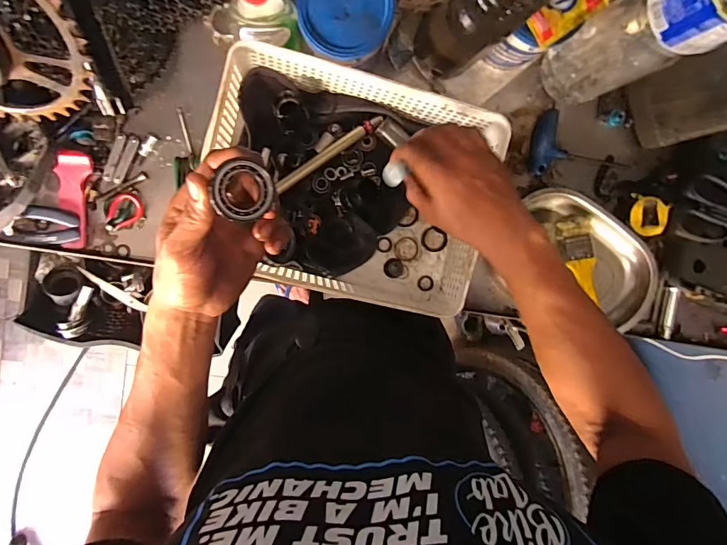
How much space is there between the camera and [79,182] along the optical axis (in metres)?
0.492

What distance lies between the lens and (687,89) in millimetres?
522

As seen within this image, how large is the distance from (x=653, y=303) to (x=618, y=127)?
252mm

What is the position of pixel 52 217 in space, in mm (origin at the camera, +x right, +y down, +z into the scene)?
(-389, -69, 494)

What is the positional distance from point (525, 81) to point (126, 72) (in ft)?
1.668

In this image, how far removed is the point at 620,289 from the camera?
60.6cm

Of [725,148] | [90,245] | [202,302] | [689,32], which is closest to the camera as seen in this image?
[202,302]

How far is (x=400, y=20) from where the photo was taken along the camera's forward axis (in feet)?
1.748

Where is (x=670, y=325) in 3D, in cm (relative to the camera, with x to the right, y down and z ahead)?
(43.7, 7.6, 62.9)

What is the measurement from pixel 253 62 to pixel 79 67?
23.1 centimetres

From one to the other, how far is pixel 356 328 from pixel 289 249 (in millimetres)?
131

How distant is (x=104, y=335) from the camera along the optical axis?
60.3 cm

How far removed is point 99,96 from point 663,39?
49.6 cm

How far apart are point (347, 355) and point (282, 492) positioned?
8.57 inches

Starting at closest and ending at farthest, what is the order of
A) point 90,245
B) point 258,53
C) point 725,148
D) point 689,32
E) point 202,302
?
1. point 202,302
2. point 689,32
3. point 258,53
4. point 90,245
5. point 725,148

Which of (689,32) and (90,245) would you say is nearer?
(689,32)

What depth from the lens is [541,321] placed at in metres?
0.415

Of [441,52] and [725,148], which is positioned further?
[725,148]

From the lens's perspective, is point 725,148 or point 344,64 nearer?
point 344,64

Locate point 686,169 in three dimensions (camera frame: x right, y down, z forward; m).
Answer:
(0.421, -0.134, 0.577)

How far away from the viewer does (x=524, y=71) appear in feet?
1.872

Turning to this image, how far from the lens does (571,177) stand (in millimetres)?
594

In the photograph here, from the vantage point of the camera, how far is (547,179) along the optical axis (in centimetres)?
59.3
